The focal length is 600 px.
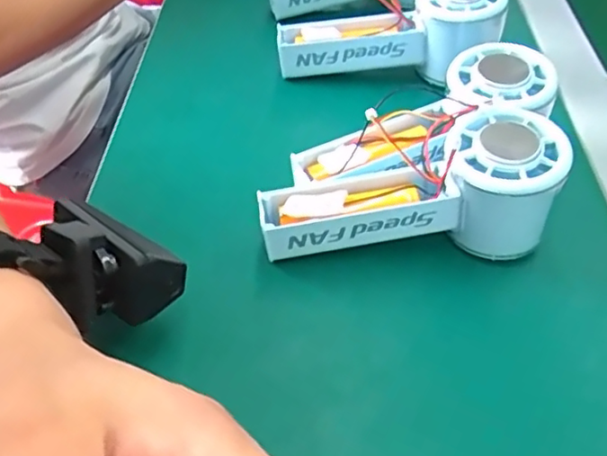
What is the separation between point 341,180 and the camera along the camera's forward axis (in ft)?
0.996

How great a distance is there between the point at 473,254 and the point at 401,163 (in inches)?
2.39

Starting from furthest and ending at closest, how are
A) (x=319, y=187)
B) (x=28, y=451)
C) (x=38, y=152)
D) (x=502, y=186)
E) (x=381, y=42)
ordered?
(x=38, y=152)
(x=381, y=42)
(x=319, y=187)
(x=502, y=186)
(x=28, y=451)

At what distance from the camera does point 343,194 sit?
11.74 inches

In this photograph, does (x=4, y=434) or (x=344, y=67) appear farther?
(x=344, y=67)

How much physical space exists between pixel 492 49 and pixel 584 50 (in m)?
0.124

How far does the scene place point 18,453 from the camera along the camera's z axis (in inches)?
5.70

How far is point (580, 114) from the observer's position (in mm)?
397

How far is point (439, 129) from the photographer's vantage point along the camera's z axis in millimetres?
314

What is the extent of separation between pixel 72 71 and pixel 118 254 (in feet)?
1.658

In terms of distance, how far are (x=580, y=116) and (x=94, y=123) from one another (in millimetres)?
507

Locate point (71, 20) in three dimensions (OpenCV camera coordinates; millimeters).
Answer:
(-224, -201, 566)

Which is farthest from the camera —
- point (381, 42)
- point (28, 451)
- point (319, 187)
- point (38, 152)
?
point (38, 152)

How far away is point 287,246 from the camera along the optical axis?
30.0 cm

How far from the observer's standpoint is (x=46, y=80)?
67.6 cm

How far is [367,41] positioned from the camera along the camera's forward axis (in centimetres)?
38.6

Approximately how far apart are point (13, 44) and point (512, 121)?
1.645ft

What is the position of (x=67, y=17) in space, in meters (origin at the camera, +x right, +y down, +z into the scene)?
(-0.227, -0.203, 0.566)

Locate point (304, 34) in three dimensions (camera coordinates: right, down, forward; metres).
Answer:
(0.001, -0.133, 0.406)

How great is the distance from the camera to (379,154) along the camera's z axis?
31.9 cm

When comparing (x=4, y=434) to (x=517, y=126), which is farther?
(x=517, y=126)

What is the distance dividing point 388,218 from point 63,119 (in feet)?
1.674

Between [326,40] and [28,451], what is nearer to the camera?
[28,451]
